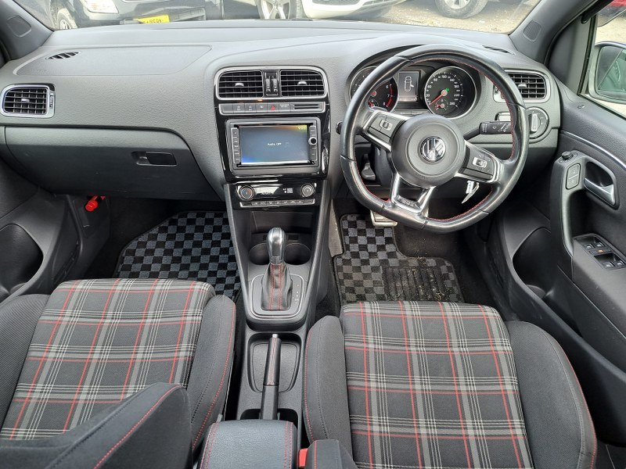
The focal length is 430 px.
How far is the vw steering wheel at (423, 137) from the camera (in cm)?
87.8
